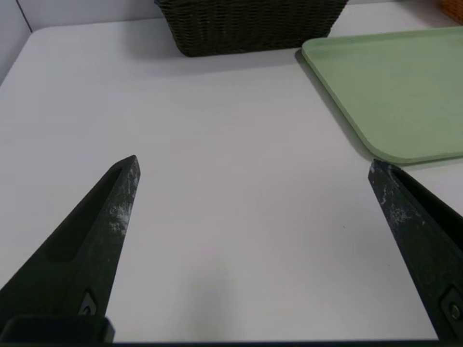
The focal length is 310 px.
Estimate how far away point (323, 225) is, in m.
0.263
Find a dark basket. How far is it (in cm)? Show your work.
Position in the image: (219, 27)
Endpoints: (170, 28), (330, 28)
Span in the image = 330 - 170 = 160 px
Actual span ≈ 24.0 cm
Depth = focal length * actual span / span in the image = 310 * 24.0 / 160 = 46.5 cm
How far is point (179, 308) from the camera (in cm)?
21.9
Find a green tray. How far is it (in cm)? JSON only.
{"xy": [434, 89], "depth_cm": 39.4}
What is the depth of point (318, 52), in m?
0.466
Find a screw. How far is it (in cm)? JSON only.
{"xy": [455, 311], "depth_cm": 7.7}
